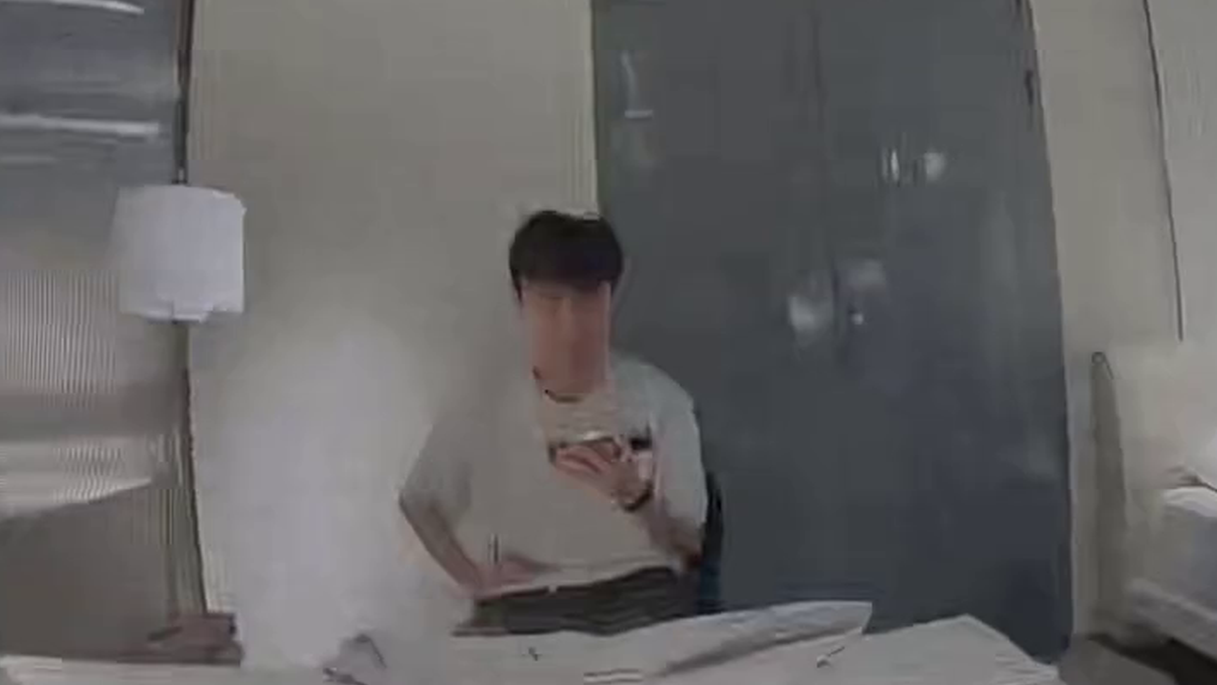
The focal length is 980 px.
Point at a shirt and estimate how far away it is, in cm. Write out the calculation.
Pixel: (486, 476)
Opposite edges: (543, 393), (564, 584)
Size in the image = √((564 - 543)² + (584 - 393)²) = 192 px
Physical size ≈ 34.7 cm
Distance from the camera = focal length · physical size / size in the image = 980 · 34.7 / 192 = 177.1 cm
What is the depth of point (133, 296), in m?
2.110
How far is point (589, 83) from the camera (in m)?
2.953
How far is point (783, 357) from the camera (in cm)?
298.3
